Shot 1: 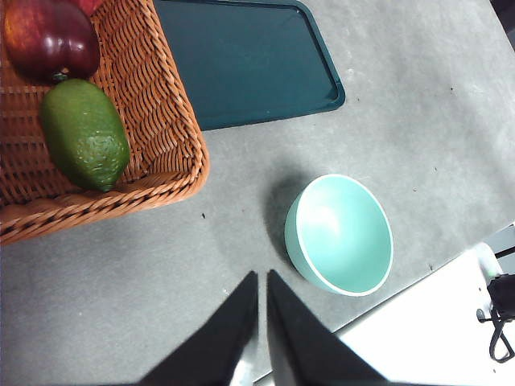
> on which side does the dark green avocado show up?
Left.
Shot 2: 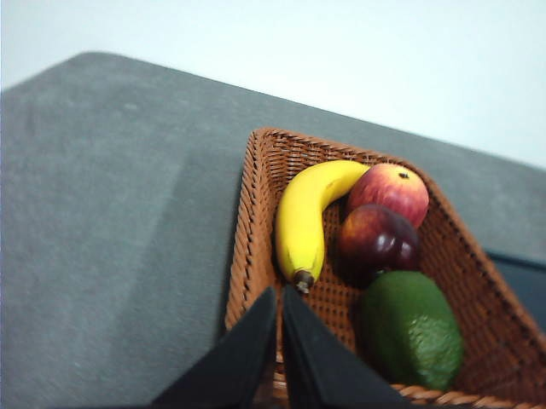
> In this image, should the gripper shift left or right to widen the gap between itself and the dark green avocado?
Left.
